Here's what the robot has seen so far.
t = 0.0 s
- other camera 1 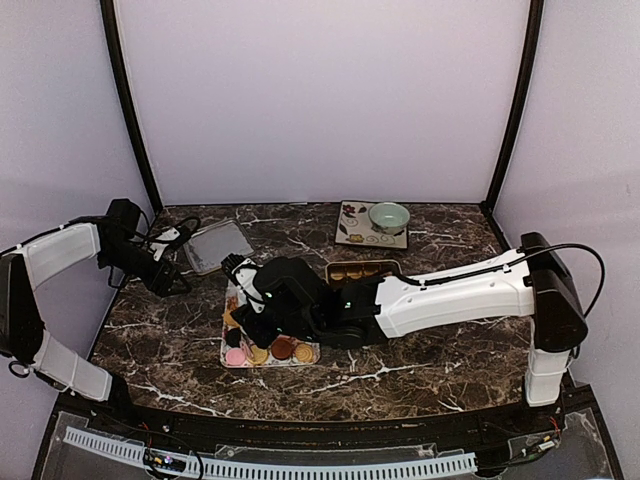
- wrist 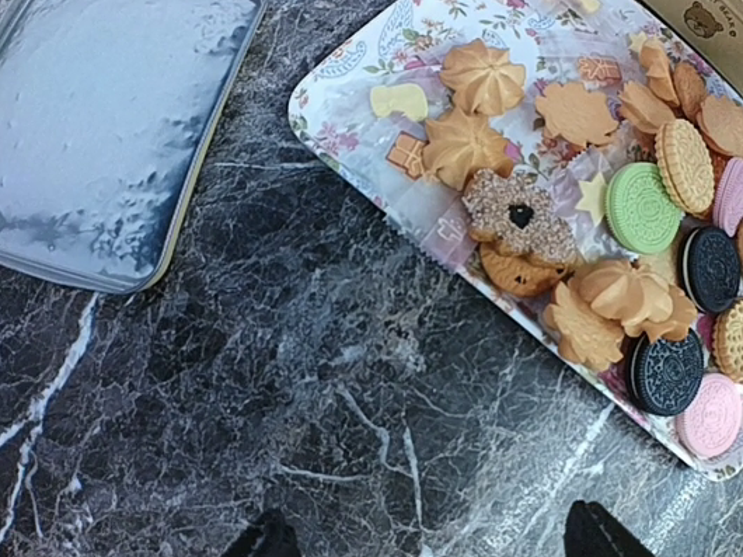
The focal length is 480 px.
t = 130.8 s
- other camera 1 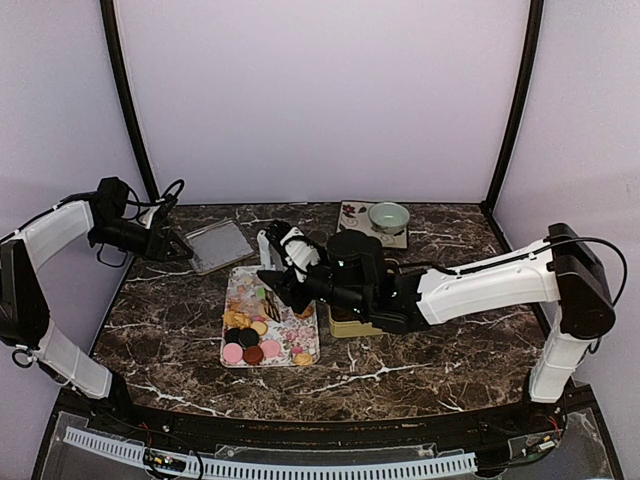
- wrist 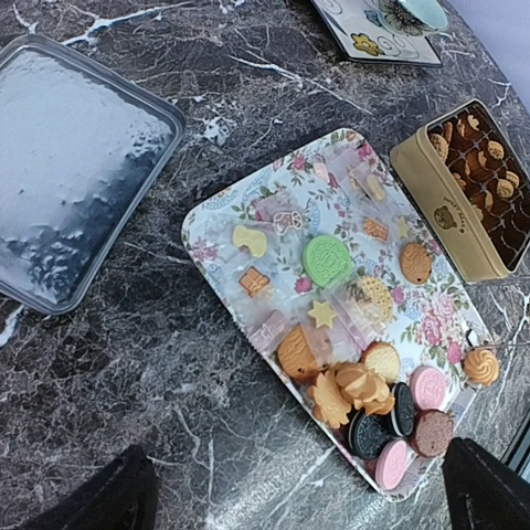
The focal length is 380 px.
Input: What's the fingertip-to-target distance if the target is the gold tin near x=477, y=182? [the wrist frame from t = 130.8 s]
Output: 39.2 centimeters
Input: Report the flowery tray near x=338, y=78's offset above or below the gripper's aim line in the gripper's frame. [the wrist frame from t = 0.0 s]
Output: 8.7 centimeters up
